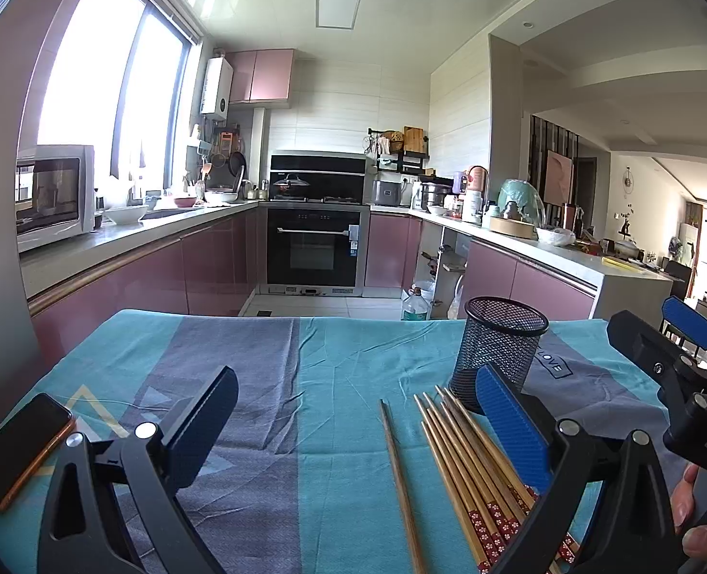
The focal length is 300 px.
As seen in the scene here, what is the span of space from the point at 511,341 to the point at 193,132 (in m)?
2.41

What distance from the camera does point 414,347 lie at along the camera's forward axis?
363 mm

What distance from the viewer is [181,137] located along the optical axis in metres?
1.76

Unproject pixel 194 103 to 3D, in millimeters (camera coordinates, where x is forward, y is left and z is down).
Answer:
(1721, 1238, -1407)

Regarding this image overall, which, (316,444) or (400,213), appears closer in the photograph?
(316,444)

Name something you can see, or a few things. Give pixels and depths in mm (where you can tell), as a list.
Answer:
- phone (19, 447)
- tablecloth (305, 406): 246 mm

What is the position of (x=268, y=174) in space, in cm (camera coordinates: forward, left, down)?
(256.6, 80.1, -105.1)

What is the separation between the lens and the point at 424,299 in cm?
187.9

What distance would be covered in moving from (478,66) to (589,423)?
225.0cm

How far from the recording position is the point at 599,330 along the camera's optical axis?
41.7cm

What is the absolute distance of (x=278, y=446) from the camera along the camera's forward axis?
0.644ft

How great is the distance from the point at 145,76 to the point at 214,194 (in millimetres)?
1026

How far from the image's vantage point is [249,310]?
6.926 feet

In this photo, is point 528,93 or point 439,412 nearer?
point 439,412

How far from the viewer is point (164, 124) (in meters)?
1.63

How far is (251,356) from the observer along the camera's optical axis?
306 millimetres

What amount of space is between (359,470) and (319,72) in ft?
10.11

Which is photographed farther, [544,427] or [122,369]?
[122,369]
